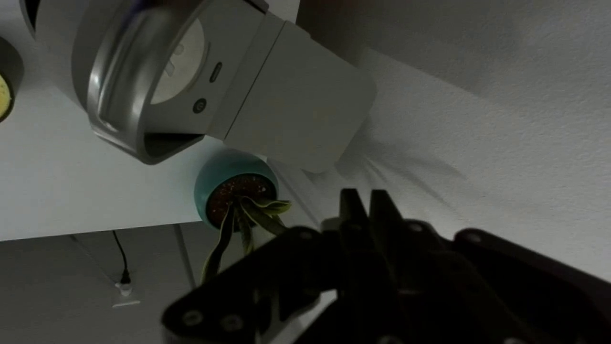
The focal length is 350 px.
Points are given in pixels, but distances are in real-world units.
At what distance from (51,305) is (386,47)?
1.03 metres

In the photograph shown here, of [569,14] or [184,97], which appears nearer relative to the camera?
[184,97]

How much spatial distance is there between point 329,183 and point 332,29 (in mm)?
366

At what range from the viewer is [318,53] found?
29.3 centimetres

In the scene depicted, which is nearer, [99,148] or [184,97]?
[184,97]

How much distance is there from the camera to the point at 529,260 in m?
0.11

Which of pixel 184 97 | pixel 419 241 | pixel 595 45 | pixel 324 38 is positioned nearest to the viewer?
pixel 419 241

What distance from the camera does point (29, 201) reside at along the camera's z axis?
54.3cm

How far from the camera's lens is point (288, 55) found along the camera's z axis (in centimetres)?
28.2

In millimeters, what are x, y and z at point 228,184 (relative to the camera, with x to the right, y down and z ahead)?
(-123, 18, 563)

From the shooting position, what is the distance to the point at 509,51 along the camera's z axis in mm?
484

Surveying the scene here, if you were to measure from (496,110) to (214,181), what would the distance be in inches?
17.10

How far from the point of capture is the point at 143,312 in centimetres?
93.0

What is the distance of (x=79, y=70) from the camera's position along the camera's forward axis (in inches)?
6.10

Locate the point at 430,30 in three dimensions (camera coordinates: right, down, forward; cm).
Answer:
(21.2, -24.2, 59.4)

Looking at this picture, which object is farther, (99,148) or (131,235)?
(131,235)

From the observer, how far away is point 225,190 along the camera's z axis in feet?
1.85

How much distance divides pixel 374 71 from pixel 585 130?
0.39 metres

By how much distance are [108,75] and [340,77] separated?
0.21 meters

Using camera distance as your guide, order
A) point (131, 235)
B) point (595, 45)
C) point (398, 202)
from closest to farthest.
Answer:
point (595, 45) → point (398, 202) → point (131, 235)

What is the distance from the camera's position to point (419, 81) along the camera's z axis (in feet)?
2.03

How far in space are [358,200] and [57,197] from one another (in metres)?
0.58

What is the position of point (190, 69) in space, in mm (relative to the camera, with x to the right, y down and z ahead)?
(-81, -73, 246)
